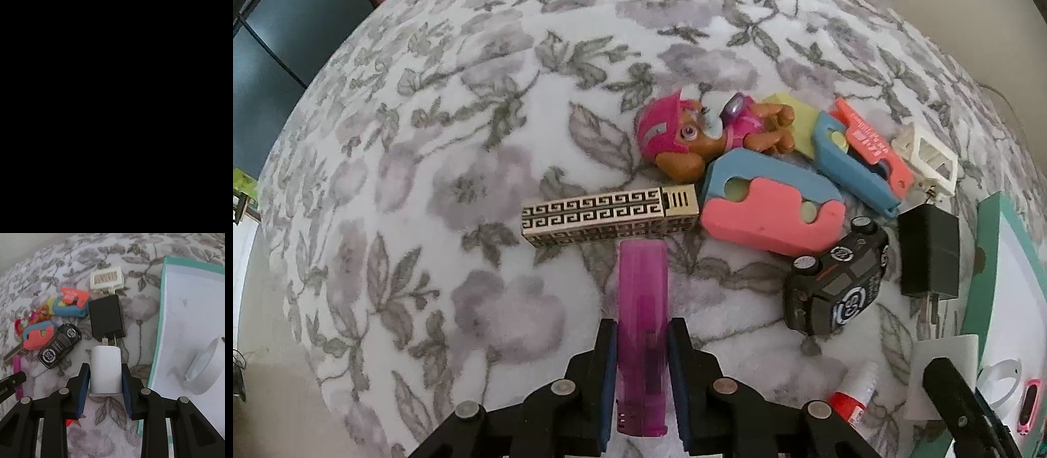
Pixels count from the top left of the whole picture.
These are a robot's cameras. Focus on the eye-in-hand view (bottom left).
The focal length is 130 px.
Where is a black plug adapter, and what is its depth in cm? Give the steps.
Position in the image: (107, 317)
Endpoints: (103, 297), (109, 339)
Apparent span = sqrt((109 - 103)^2 + (339 - 297)^2) = 42 px
Physical span ≈ 5.4 cm
Distance from the camera = focal length * physical span / apparent span = 130 * 5.4 / 42 = 16.7 cm
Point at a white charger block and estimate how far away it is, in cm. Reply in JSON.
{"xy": [106, 369], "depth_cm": 10.0}
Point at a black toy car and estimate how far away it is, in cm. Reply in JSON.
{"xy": [59, 345], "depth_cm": 16.1}
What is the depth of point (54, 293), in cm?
25.6
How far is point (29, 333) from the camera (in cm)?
19.7
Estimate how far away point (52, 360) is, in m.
0.160
